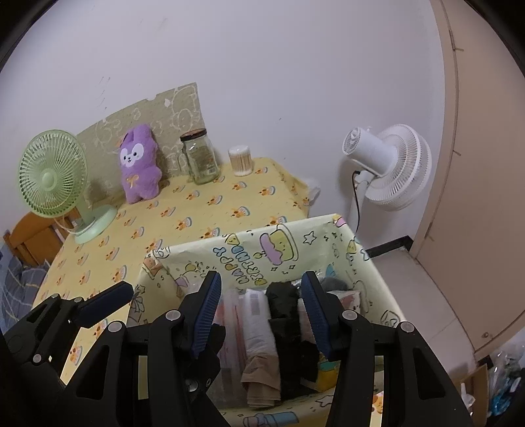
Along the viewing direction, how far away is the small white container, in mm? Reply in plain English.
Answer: Somewhere near 505 mm.
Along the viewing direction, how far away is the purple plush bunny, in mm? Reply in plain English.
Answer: Somewhere near 474 mm.
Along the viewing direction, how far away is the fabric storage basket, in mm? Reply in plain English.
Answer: Somewhere near 194 mm.
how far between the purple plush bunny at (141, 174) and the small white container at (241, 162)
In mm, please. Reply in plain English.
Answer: It comes to 282 mm.
